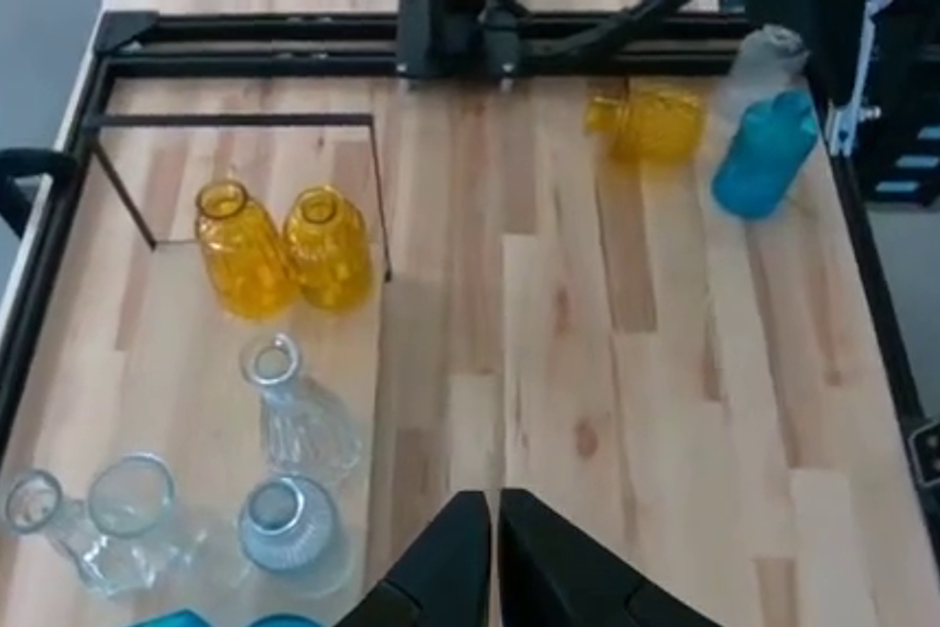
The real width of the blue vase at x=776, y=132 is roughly 6.2 cm.
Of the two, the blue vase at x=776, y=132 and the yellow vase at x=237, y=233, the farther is the blue vase.
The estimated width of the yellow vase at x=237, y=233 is 5.5 cm.
